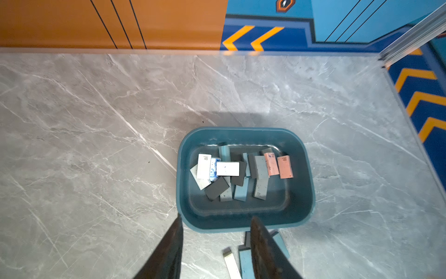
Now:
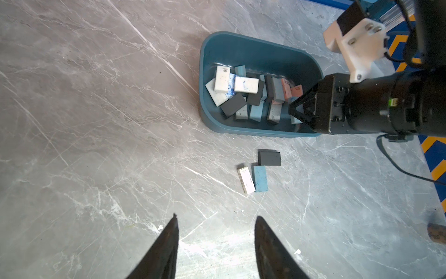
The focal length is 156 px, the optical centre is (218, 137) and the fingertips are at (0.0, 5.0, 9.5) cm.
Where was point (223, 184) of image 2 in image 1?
[209, 273]
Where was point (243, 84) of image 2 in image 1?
[224, 169]
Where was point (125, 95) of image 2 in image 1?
[117, 190]
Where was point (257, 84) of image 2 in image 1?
[238, 168]
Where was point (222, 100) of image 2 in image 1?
[206, 184]
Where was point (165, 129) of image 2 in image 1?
[152, 219]
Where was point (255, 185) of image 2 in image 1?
[242, 273]
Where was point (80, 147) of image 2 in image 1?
[78, 247]
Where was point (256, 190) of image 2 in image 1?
[242, 278]
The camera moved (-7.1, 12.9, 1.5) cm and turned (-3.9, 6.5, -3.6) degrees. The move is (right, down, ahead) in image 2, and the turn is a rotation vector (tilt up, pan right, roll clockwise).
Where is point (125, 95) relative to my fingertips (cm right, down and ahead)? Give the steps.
Match in image 1: (117, 190)
Lens distortion: small, but non-square pixels can throw off triangulation
Estimated depth ≈ 26.4 cm
Right of the camera ≈ -15.7 cm
Down from the camera ≈ -6.5 cm
Offset = (right, down, depth) − fingertips = (-15.7, -6.5, 26.4) − (0.0, 5.0, 9.5) = (-15.7, -11.5, 16.9) cm
Between the fingers? no
